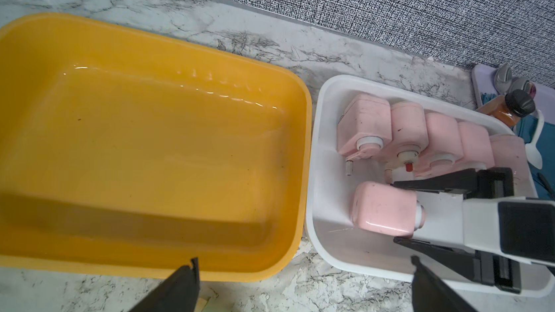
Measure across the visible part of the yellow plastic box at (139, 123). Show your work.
Actual span ≈ 25.7 cm
Edges: (129, 275), (146, 32)
Span in pixels = √((146 − 129)² + (275 − 32)²) = 244 px
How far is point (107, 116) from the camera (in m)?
0.29
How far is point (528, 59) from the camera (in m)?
0.52
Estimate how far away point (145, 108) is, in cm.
30.7
